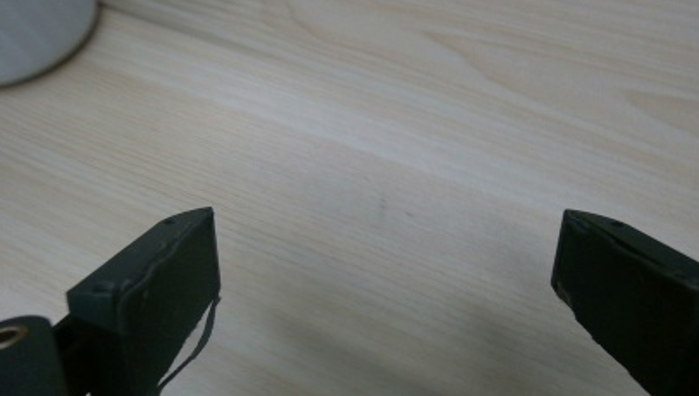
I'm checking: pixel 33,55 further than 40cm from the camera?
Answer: no
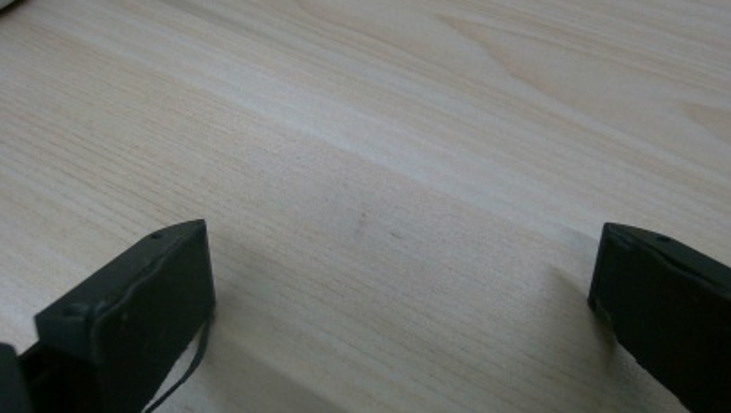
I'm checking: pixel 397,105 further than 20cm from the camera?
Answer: no
